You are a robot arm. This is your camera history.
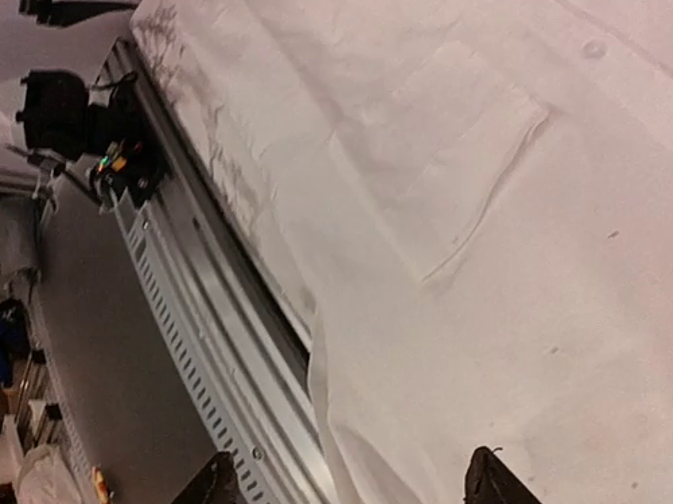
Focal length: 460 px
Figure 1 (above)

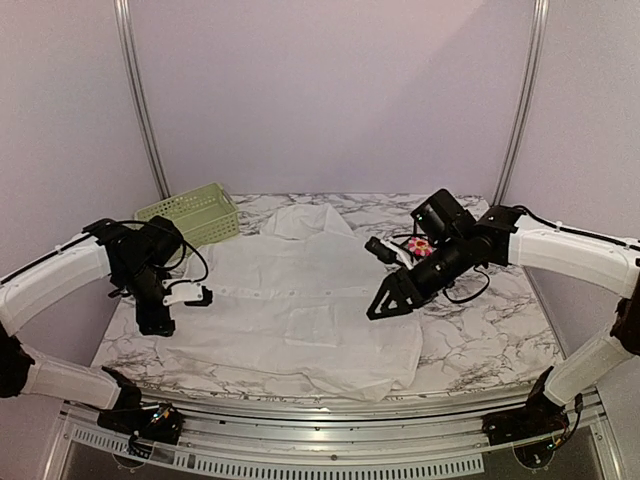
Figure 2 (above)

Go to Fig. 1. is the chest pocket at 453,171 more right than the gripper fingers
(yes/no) yes
